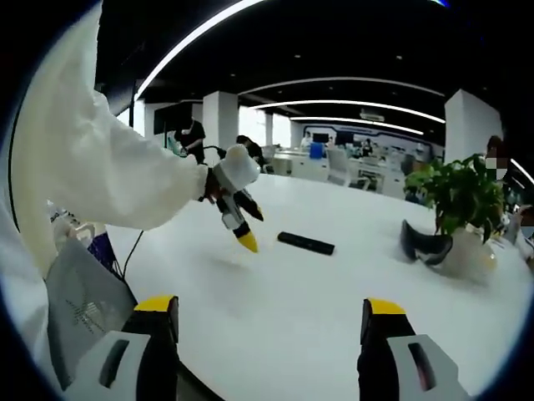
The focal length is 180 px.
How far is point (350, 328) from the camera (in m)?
0.206
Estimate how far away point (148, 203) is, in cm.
20.4
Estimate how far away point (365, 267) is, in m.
0.338
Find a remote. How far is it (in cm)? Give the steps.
Position in the image: (305, 243)
Edge pixels: (278, 235), (333, 251)
Span in pixels = √((333 - 278)² + (251 - 235)²) = 57 px
Actual span ≈ 14.7 cm
Distance = focal length · actual span / span in pixels = 180 · 14.7 / 57 = 46.4 cm
